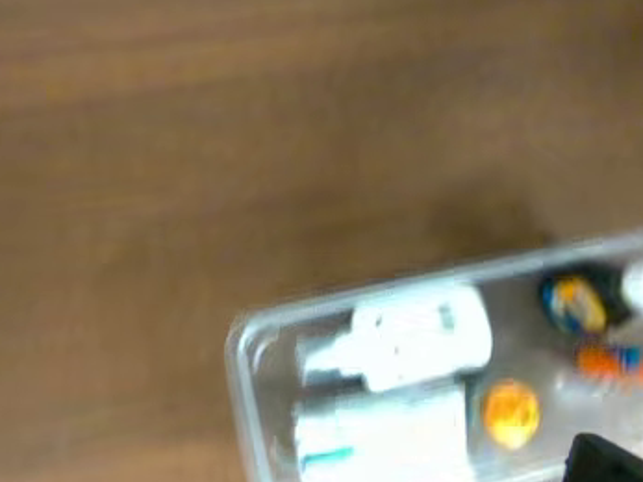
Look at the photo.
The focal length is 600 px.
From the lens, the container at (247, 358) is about 45 cm away.
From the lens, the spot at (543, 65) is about 53 cm away.
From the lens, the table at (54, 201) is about 45 cm away.
